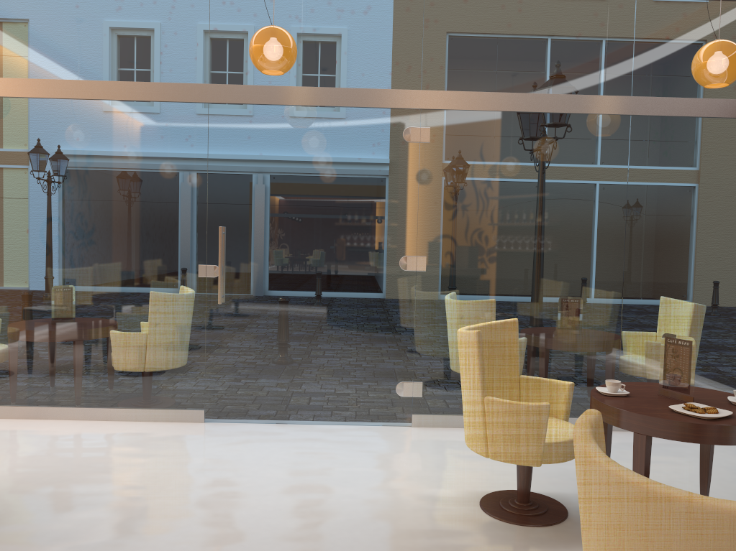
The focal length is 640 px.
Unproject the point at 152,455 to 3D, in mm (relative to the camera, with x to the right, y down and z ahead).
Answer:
(-1441, 1201, 4261)

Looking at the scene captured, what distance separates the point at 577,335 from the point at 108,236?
3750mm

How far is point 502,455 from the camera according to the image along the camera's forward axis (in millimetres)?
3253

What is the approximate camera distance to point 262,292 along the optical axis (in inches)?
197

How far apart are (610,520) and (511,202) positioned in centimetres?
382

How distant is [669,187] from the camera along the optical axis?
5.00m

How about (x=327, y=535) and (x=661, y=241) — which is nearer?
(x=327, y=535)

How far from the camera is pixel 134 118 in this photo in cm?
491

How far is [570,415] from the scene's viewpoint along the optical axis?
5.08 metres

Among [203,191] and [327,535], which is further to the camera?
[203,191]

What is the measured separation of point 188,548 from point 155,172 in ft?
9.71

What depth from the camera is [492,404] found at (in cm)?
325

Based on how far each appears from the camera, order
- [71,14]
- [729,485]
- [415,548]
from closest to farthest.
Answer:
[415,548] < [729,485] < [71,14]

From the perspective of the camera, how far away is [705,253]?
5.03 meters

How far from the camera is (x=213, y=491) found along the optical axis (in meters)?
3.68

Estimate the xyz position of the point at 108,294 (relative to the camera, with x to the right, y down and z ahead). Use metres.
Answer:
(-2.02, 0.15, 4.98)

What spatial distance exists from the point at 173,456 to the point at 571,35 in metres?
4.25

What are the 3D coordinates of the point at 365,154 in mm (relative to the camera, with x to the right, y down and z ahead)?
(-22, -943, 4950)

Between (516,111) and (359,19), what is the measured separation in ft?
4.61

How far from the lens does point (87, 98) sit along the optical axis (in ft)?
16.0

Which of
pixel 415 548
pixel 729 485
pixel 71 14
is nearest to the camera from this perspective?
pixel 415 548

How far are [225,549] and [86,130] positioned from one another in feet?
11.2

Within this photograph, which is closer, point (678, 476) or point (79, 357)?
point (678, 476)
